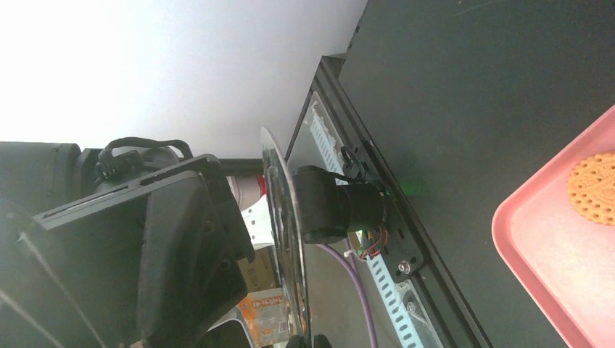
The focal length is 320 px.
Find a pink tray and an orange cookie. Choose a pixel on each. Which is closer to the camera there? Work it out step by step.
Pink tray: at (556, 248), depth ~ 23.5 cm
Orange cookie: at (590, 186), depth ~ 20.6 cm
Comparison: 20.6 < 23.5
Answer: orange cookie
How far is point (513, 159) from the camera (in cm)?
26.6
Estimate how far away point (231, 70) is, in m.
0.569
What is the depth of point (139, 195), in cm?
12.5
